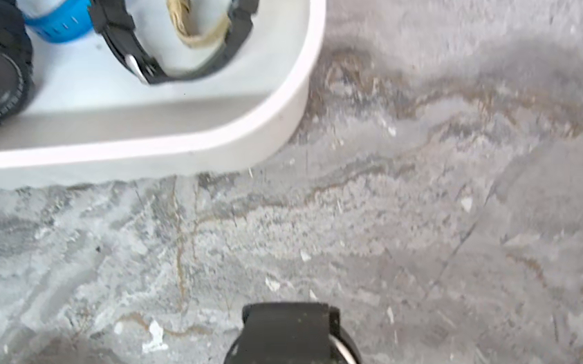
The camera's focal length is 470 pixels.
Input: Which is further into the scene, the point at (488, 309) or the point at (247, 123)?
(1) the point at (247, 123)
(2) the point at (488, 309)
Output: 2
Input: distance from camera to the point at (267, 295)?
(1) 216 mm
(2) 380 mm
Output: 1
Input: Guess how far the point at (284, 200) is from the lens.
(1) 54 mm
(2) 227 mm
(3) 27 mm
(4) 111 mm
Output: 2
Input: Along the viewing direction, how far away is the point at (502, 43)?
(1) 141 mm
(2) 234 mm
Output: 2
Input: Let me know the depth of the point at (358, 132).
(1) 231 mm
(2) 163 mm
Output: 1
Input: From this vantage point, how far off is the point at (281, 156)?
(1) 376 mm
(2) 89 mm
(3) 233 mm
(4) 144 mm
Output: 3
